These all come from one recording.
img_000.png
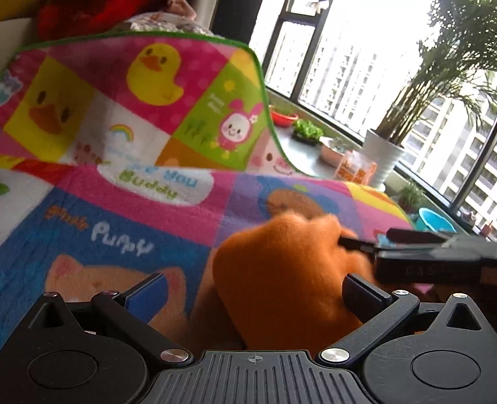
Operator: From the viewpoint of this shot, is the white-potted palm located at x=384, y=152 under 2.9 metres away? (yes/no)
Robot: yes
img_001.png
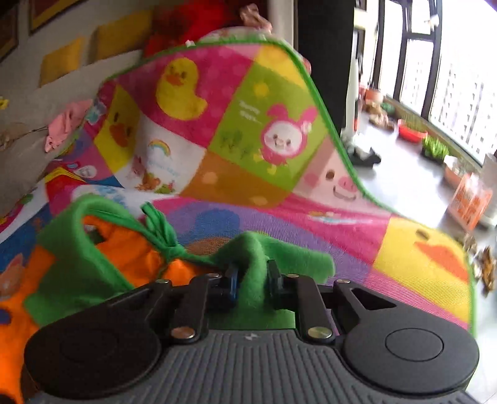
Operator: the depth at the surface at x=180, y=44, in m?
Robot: 0.664
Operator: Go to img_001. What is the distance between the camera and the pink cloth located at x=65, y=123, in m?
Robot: 0.683
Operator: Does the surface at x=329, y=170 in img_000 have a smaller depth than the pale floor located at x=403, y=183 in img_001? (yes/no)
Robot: no
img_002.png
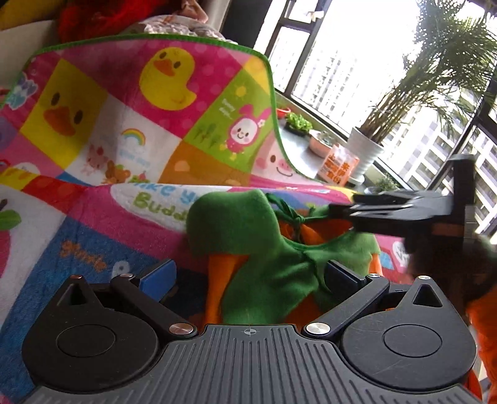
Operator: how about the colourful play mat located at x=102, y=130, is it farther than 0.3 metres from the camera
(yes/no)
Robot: yes
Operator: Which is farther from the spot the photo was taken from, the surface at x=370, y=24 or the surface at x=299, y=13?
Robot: surface at x=299, y=13
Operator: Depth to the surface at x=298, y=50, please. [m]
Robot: 2.400
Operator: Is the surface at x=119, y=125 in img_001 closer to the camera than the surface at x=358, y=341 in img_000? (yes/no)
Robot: no
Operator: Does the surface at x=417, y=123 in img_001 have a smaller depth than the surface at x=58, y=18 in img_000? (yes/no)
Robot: no
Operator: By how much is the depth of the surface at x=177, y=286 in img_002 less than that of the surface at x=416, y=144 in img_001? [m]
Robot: 1.543
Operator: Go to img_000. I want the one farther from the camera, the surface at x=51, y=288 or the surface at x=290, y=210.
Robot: surface at x=290, y=210
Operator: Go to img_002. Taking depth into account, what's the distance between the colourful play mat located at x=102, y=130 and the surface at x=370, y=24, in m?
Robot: 2.577
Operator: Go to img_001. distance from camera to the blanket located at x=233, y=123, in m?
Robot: 0.417
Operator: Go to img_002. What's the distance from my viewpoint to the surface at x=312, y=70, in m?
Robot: 2.333
